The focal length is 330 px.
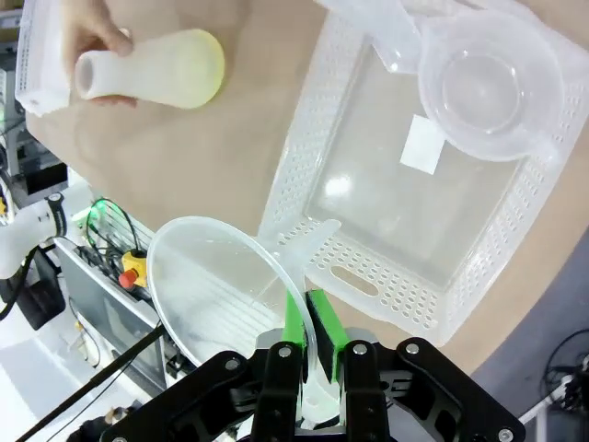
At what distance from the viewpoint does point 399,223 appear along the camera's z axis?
0.346 m

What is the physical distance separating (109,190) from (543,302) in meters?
1.461

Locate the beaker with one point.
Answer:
(489, 88)

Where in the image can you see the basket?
(368, 281)

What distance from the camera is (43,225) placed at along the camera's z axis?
0.719 m

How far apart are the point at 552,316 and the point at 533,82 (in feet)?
4.134

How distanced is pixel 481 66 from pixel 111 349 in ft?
4.627

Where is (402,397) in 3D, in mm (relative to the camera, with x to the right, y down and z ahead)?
(40, 64, 110)

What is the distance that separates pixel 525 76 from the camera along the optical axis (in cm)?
23.5

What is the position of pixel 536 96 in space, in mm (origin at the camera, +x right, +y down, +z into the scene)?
(221, -119, 236)

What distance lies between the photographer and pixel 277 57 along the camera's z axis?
1.124 ft

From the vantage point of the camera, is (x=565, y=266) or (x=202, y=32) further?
(x=565, y=266)

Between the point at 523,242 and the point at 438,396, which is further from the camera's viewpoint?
the point at 523,242

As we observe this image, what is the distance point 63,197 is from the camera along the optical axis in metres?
0.781

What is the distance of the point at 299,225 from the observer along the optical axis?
15.60 inches

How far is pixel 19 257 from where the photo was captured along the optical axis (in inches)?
25.02

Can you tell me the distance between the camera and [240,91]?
14.93 inches

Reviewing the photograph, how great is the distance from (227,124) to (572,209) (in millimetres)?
407

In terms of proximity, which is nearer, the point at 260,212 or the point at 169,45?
the point at 169,45
